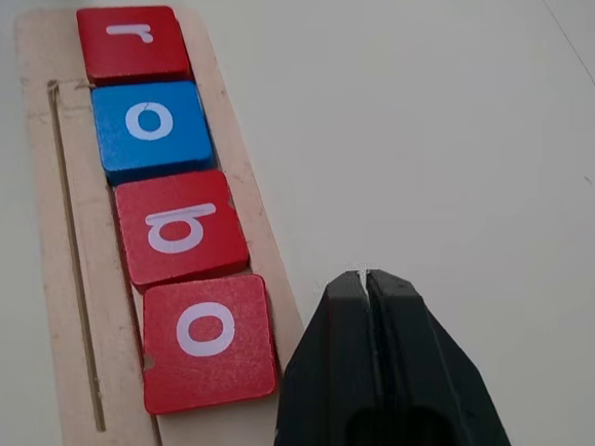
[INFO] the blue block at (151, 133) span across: 3.2 cm
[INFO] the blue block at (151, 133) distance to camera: 12.7 cm
